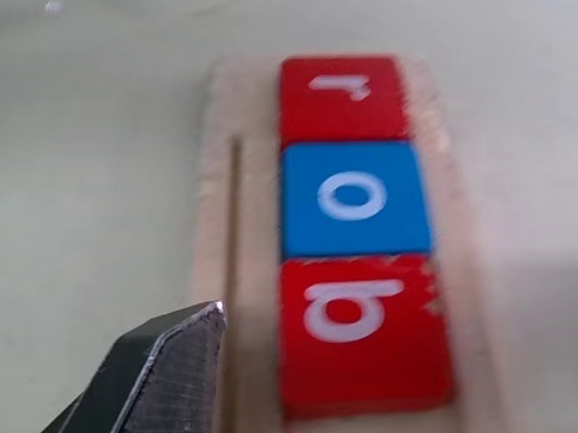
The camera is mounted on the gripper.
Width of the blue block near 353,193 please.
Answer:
Around 3.2cm.
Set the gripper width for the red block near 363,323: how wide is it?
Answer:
Around 3.1cm.
